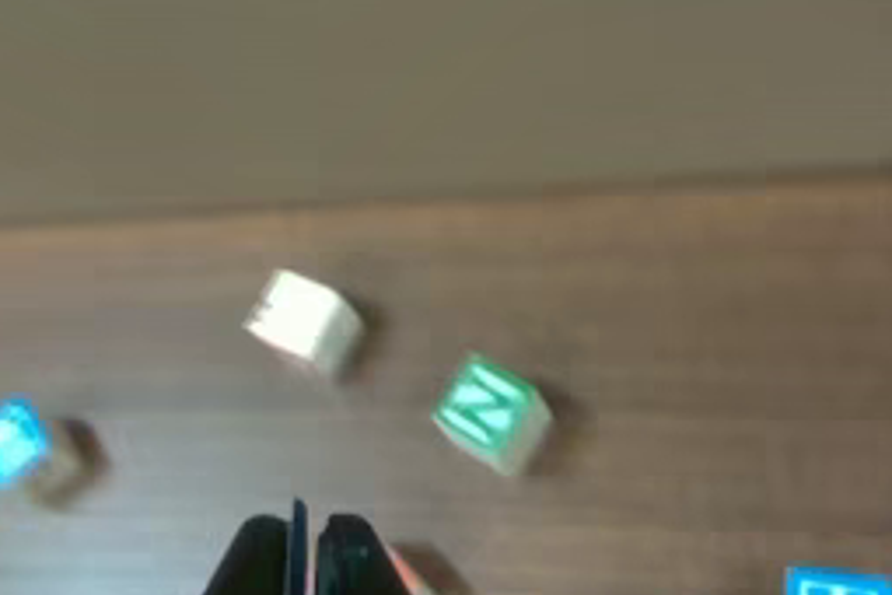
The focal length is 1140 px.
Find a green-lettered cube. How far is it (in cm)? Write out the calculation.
Position in the image: (494, 414)
Opposite edges: (452, 389), (538, 443)
Apparent span = √((538 − 452)² + (443 − 389)²) = 102 px
True span ≈ 3.8 cm
Distance from the camera = focal length × true span / apparent span = 1140 × 3.8 / 102 = 42.5 cm
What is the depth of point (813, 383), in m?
0.41
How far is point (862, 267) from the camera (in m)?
0.43
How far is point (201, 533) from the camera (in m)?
0.47
